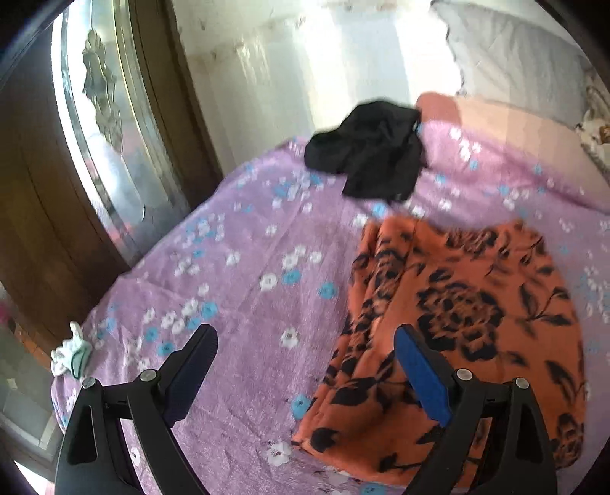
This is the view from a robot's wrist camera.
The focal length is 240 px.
i need the depth for the purple flowered bedsheet at pixel (x=248, y=267)
I need it in inches.
Answer: Estimated at 12.4 in.
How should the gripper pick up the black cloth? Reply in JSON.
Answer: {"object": "black cloth", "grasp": "pinch a raised fold from above", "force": "gentle", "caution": "avoid catching the sheet underneath"}
Please tell me the depth of the surface at (x=125, y=393) as seen from the camera. I need it in inches.
Answer: Approximately 2.0 in.
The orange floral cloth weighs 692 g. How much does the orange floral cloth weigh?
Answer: 692 g
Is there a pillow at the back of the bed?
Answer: Yes, there is a grey pillow at the back.
How much distance lies between the purple flowered bedsheet at pixel (x=248, y=267) and the surface at (x=389, y=312), point to point in inches?
Answer: ~8.5 in
the depth at the crumpled black garment at pixel (x=373, y=156) in inches?
Answer: Maybe 15.9 in.
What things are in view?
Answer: A flowered purple sheet, a crumpled black cloth, an orange cloth with a dark floral print, a grey pillow, a dark wooden panel with a shiny decorated inset, and the gripper's two fingers.
